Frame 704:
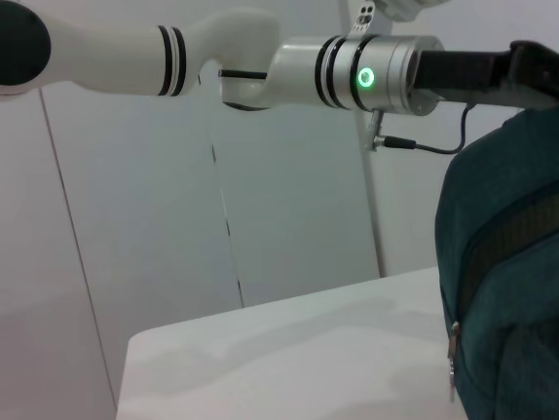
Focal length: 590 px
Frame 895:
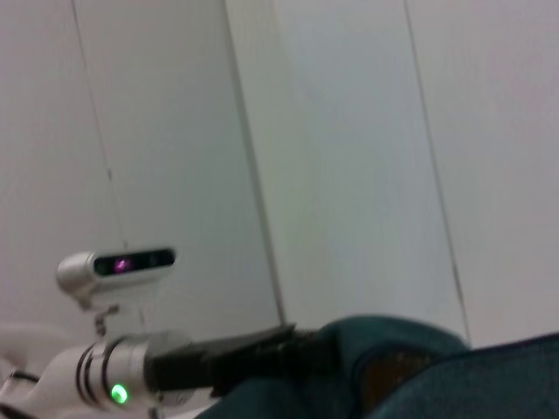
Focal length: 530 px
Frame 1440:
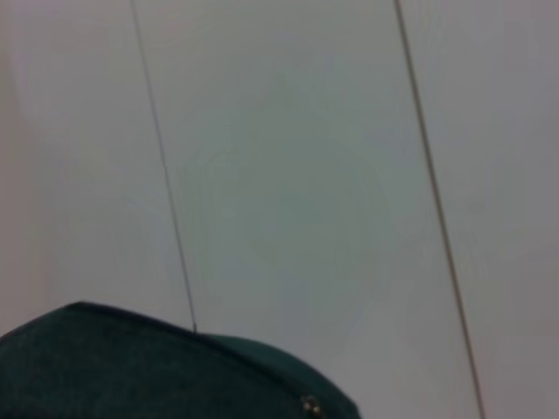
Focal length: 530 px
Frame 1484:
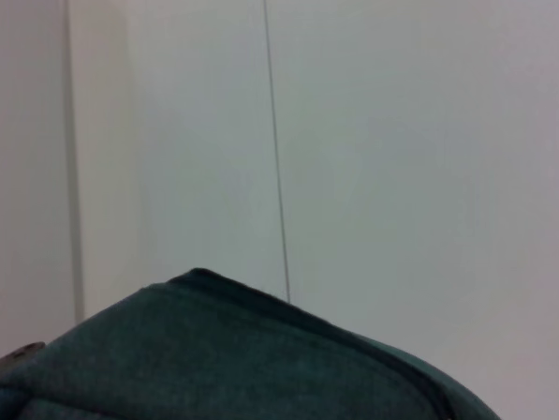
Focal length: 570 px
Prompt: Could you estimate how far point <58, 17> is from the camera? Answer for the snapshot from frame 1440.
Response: 0.86 m

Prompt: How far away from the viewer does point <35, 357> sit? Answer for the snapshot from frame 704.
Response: 1.53 m

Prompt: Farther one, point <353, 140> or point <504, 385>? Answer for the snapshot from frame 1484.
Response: point <353, 140>

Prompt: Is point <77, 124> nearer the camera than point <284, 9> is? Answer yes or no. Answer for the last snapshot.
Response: no

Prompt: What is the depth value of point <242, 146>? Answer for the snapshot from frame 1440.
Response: 0.63 m

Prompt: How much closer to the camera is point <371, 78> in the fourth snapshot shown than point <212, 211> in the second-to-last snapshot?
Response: 0.10 m

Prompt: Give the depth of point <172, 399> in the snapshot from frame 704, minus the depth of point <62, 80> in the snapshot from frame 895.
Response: -0.77 m

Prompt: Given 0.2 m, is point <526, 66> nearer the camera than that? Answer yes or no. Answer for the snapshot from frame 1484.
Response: no

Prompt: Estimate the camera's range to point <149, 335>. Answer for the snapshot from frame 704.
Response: 0.72 m

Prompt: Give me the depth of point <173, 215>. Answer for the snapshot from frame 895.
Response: 1.41 m

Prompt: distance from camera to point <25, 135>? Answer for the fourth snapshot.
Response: 1.31 m

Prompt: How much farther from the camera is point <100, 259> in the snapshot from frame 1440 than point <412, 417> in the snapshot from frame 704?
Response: 0.41 m

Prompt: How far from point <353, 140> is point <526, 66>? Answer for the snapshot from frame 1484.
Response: 0.19 m

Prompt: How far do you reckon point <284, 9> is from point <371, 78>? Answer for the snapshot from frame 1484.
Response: 0.17 m

